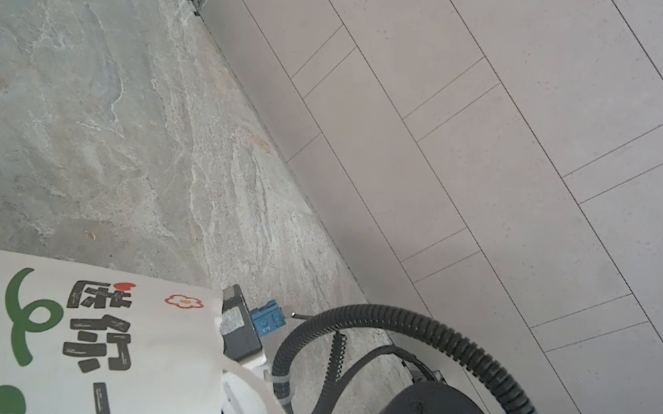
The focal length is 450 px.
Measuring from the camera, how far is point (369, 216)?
747 millimetres

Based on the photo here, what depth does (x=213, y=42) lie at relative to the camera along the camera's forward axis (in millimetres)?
714

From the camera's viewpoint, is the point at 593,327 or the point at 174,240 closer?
the point at 174,240

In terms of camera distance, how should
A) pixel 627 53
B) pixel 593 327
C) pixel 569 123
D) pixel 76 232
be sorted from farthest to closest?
pixel 593 327, pixel 569 123, pixel 627 53, pixel 76 232

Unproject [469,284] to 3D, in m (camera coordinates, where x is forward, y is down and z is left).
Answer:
(0.702, 0.113, -0.205)

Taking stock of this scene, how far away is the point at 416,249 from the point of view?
726mm

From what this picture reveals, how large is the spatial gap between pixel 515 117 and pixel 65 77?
555 mm

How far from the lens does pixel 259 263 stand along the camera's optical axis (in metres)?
0.570

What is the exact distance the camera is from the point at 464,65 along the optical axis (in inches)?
24.58

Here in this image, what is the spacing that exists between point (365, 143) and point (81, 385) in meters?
0.630

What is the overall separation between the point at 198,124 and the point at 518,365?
582mm

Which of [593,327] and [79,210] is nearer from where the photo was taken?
[79,210]

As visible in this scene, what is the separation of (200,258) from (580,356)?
541 millimetres

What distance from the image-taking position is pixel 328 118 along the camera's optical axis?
734mm

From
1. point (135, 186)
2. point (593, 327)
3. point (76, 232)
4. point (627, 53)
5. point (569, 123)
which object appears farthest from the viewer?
point (593, 327)

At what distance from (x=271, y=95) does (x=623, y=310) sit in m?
0.593

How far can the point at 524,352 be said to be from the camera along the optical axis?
692 mm

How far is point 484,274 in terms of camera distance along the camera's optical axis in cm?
68.8

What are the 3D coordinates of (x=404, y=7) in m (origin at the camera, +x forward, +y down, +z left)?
(0.638, -0.257, -0.096)

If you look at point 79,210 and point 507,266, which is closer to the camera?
point 79,210

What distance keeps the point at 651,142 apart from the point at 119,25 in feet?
2.198

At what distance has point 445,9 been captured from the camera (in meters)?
0.616

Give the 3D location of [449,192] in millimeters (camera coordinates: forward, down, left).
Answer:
(679, -17, -169)
